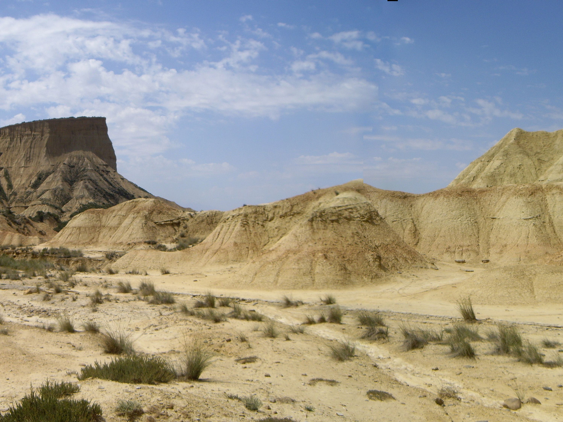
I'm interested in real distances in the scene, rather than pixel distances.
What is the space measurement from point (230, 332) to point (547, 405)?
7.81 metres

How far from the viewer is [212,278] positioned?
3189 centimetres

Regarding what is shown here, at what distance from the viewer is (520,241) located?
36296 mm

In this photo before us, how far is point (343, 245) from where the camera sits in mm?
28375

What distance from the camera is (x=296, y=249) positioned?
2862cm

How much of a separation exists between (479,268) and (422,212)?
9119mm

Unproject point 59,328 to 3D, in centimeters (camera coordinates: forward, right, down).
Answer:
(1400, -611, 323)

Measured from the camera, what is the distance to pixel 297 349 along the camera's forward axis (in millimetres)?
12498

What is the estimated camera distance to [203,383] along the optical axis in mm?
8537

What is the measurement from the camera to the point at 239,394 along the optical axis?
8.09 meters

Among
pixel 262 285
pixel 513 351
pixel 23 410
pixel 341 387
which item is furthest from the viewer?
pixel 262 285

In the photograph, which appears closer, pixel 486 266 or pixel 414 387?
pixel 414 387

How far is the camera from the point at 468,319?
16.0 m

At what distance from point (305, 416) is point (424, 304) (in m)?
14.3

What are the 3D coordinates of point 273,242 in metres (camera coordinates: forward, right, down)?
(39.72, -0.63, 2.47)

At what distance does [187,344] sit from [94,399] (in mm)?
5495

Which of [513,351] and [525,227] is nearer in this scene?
[513,351]

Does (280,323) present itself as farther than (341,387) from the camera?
Yes

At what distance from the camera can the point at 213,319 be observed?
611 inches

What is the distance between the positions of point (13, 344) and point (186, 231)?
145ft

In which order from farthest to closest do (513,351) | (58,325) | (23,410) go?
(58,325) → (513,351) → (23,410)

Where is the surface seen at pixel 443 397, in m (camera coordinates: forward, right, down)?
(9.20, 2.94, 3.39)

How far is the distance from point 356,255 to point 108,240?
39187mm
